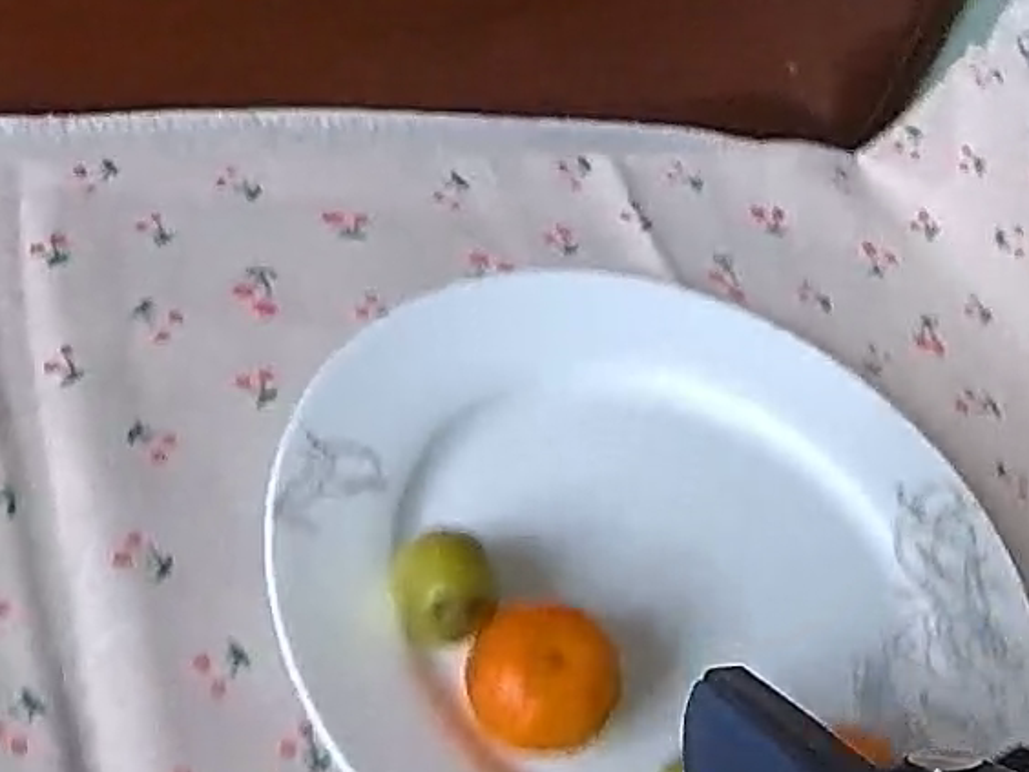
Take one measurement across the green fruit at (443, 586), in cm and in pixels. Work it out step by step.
Real size ≈ 2.4 cm
Edges: (427, 531), (460, 642)
Size in the image = √((460 − 427)² + (642 − 531)²) = 116 px
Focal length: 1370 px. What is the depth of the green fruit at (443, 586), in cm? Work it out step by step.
Depth = focal length × real size / size in the image = 1370 × 2.4 / 116 = 28.3 cm
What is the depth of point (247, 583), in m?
0.30
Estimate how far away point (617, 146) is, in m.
0.44
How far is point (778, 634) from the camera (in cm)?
31.8
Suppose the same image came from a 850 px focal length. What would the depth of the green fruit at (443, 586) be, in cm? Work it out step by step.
Depth = focal length × real size / size in the image = 850 × 2.4 / 116 = 17.6 cm
